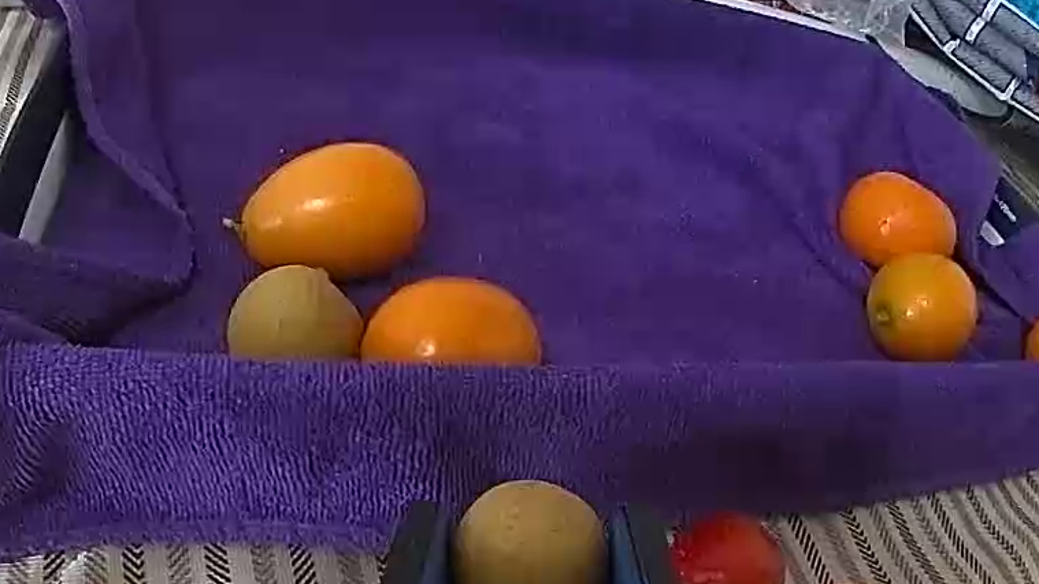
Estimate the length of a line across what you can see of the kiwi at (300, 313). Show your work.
True size ≈ 2.5 cm
Edges: (230, 313), (359, 313)
Apparent size = 359 - 230 = 129 px
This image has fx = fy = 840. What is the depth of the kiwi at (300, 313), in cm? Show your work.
Depth = focal length × true size / apparent size = 840 × 2.5 / 129 = 16.3 cm
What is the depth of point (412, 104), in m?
0.263
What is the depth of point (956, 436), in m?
0.189
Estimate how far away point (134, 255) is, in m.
0.178
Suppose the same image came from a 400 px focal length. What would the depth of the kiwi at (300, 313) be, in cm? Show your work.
Depth = focal length × true size / apparent size = 400 × 2.5 / 129 = 7.8 cm
